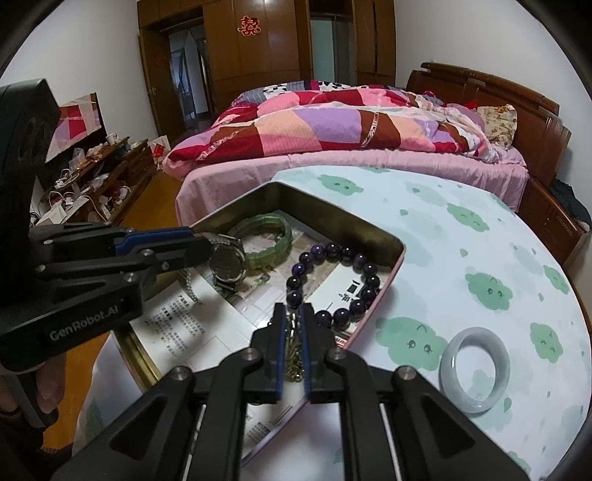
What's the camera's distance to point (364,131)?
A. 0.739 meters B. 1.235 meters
A
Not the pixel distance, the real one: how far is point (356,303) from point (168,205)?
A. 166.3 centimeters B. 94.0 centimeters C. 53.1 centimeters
A
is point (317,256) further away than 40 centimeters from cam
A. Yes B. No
B
